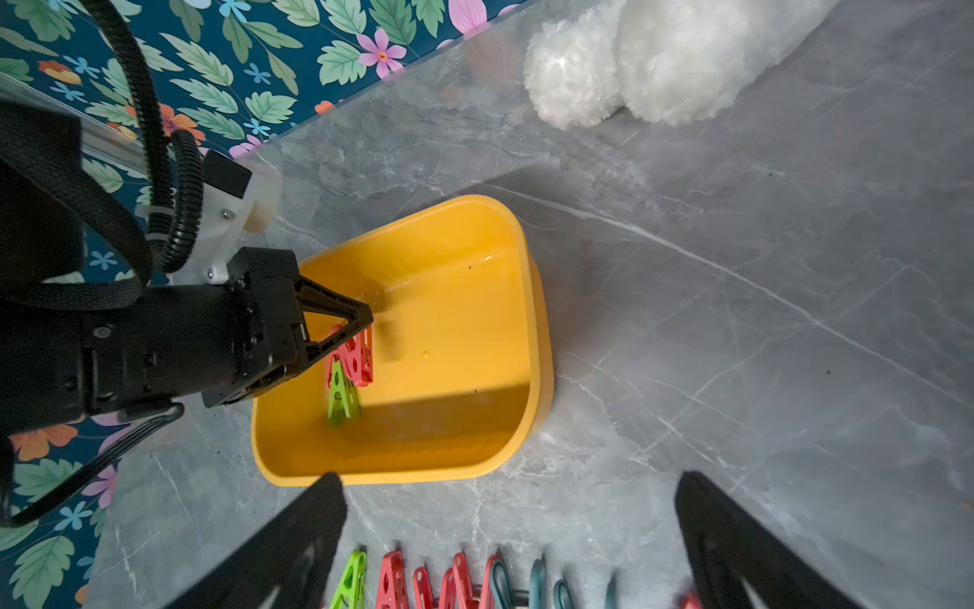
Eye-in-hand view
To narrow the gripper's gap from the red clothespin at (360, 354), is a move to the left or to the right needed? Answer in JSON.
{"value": "left"}
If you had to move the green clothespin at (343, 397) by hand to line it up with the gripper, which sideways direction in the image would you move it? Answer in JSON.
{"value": "right"}
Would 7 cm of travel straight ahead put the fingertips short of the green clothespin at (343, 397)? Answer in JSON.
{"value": true}
